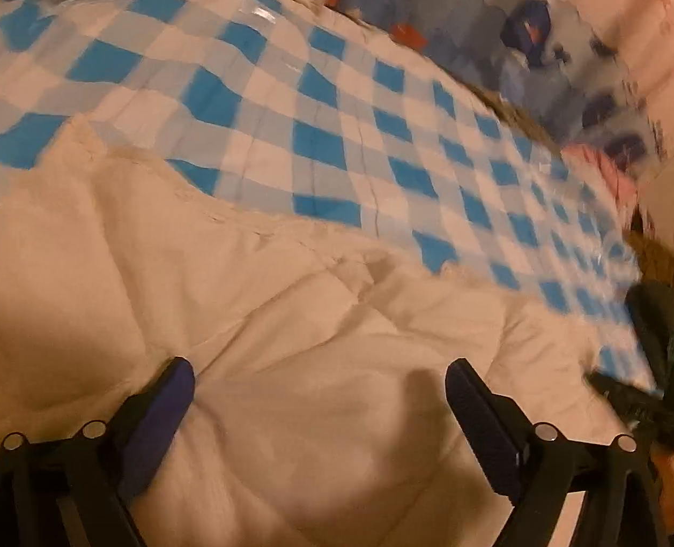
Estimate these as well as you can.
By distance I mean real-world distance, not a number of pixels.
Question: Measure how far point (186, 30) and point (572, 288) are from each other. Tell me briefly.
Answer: About 60.7 cm, straight-line.

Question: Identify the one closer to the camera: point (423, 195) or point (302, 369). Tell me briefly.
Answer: point (302, 369)

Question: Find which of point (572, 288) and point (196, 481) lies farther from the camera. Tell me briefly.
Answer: Point (572, 288) is the farther one.

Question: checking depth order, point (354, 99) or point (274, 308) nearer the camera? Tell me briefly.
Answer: The nearer one is point (274, 308).

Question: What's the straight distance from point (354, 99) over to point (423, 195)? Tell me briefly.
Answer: My estimate is 16.6 cm.

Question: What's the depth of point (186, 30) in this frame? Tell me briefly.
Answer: I'd say 24.0 cm.

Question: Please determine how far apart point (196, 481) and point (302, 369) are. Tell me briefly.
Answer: About 5.9 cm, straight-line.

